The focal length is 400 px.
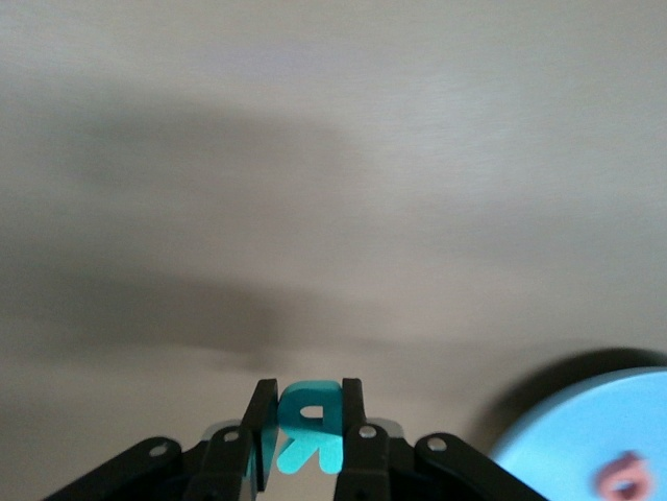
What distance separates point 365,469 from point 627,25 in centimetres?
22.3

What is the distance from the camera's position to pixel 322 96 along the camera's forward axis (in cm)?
18.6

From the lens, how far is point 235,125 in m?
0.187

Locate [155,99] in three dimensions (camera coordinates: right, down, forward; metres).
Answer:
(-0.082, -0.069, 0.182)

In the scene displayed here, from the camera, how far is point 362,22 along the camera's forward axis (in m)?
0.179

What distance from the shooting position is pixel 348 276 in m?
0.211

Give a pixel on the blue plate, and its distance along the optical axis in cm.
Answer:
[593, 439], 24.8 cm

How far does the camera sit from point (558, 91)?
193mm

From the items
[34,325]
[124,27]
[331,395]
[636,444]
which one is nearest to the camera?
[331,395]

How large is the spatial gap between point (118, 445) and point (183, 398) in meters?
0.050

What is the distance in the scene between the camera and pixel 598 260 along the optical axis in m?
0.219

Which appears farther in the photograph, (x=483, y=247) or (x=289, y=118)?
(x=483, y=247)

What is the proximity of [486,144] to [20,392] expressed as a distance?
277 millimetres

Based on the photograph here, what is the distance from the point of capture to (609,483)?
24.8 centimetres

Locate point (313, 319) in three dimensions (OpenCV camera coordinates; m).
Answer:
(-0.012, 0.036, 0.216)

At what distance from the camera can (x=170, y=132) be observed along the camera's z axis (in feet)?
0.609

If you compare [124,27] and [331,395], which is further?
[124,27]

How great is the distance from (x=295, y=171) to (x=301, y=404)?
0.348 feet
